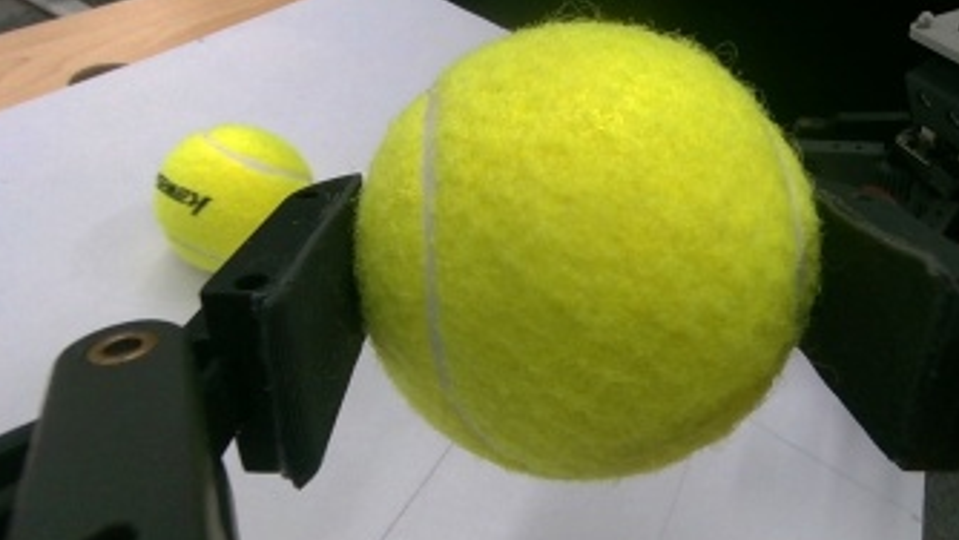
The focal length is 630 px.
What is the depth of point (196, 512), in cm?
4.8
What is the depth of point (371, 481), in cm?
24.1
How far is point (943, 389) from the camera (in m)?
0.070
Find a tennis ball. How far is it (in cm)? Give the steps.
Pixel: (234, 168)
Endpoints: (165, 235), (273, 136)
Size in pixels = √((273 − 165)² + (235 − 136)²) = 147 px
Real size ≈ 6.0 cm
Depth = focal length × real size / size in pixels = 630 × 6.0 / 147 = 25.7 cm
